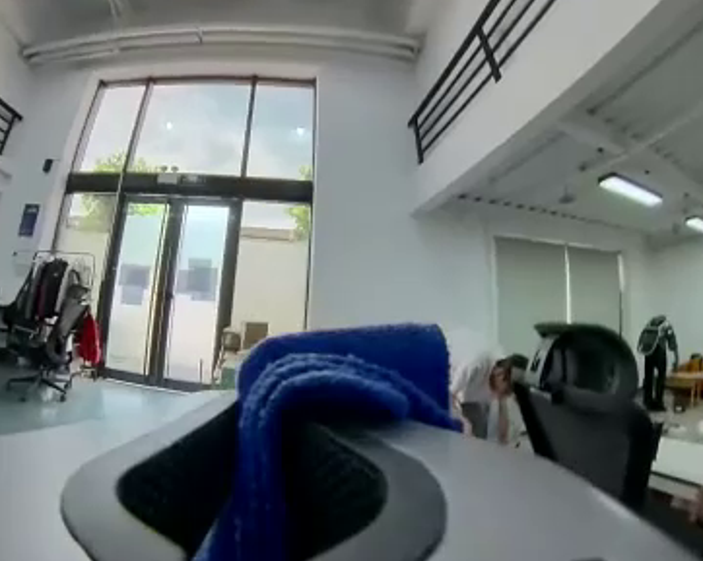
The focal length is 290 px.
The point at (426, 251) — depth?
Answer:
approximately 3.58 m
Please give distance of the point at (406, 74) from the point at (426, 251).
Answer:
approximately 2.56 m
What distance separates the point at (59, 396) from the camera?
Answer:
approximately 1.84 m
